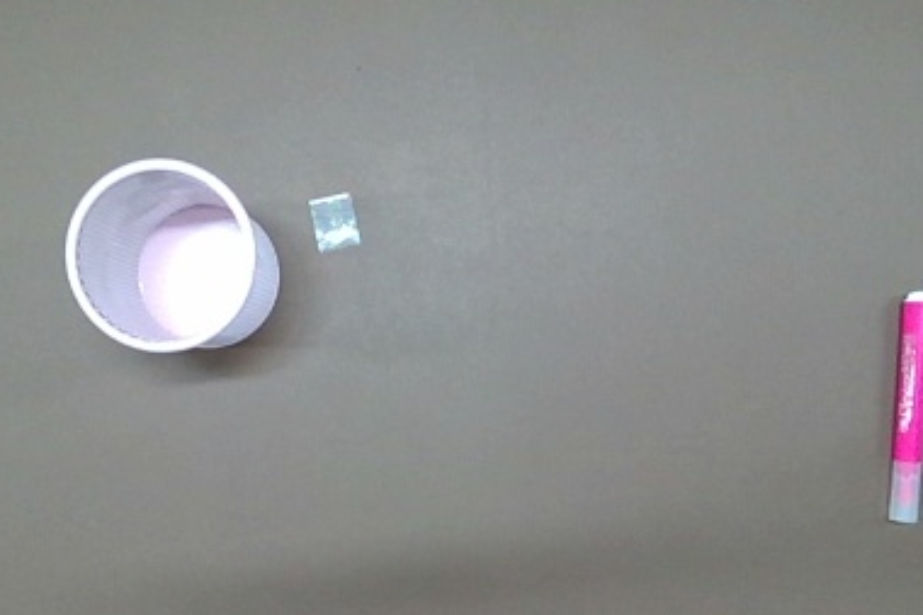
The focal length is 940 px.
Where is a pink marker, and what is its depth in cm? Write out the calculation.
Location: (912, 409)
Edges: (902, 520), (919, 293)
Size in the image = sqrt((919 - 902)^2 + (520 - 293)^2) = 228 px
Physical size: about 13.0 cm
Depth = focal length * physical size / size in the image = 940 * 13.0 / 228 = 53.6 cm
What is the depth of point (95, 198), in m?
0.440
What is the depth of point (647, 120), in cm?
52.4
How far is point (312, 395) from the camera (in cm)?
54.0
